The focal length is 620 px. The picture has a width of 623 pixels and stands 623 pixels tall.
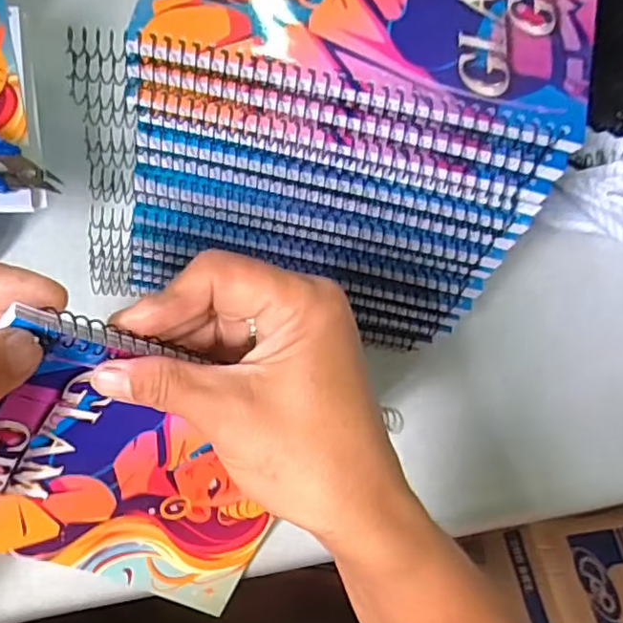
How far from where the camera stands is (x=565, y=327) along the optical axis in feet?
1.53

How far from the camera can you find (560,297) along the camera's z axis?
1.557ft

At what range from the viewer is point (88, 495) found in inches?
10.67

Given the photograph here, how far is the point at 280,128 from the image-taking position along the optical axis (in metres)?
0.31

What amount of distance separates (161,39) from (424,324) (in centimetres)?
21.5

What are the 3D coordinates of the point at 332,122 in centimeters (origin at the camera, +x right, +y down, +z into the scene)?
(0.3, -7.8, 30.6)

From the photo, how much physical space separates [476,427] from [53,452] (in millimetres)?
269

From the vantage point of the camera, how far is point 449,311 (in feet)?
1.26

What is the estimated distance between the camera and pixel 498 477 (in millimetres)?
400

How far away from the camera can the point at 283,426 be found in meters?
0.19

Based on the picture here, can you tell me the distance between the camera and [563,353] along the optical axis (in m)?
0.46

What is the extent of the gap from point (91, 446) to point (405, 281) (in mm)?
200

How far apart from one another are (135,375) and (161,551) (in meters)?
0.15

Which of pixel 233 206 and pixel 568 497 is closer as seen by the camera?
pixel 233 206

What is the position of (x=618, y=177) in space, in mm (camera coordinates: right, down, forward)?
(168, -68, 435)

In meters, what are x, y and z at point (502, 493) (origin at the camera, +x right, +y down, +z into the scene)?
(0.110, 0.116, 0.397)

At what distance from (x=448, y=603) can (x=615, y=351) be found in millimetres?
294

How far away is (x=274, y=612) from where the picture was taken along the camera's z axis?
423 mm

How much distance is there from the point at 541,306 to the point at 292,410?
0.31 m
